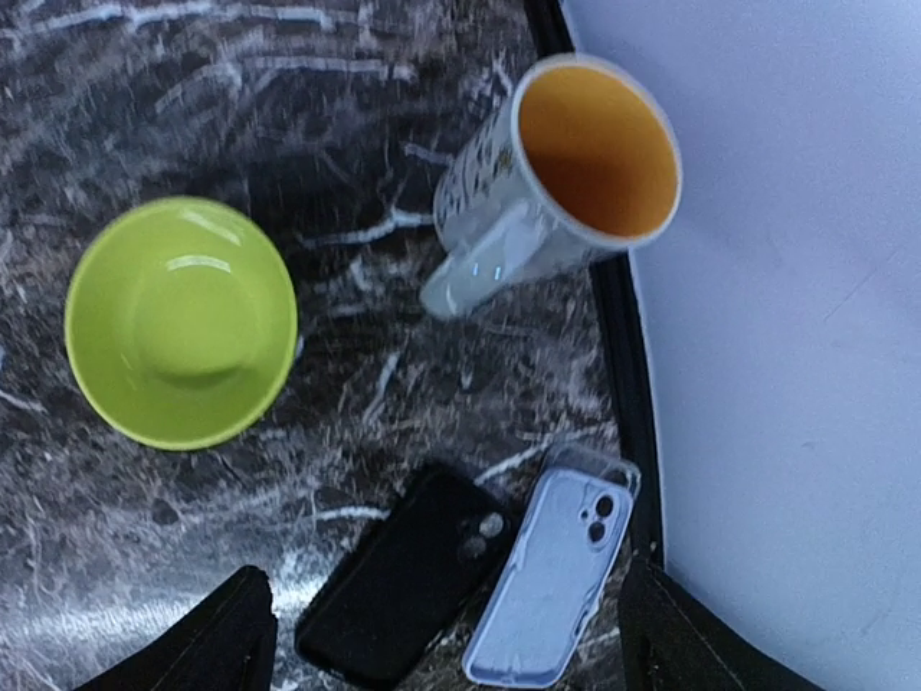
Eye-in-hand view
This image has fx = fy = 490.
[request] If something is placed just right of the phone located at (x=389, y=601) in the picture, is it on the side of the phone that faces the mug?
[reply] Yes
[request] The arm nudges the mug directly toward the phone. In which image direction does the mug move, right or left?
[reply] Left
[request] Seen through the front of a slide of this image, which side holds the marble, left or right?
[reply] Left
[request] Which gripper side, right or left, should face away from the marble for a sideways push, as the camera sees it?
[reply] Right
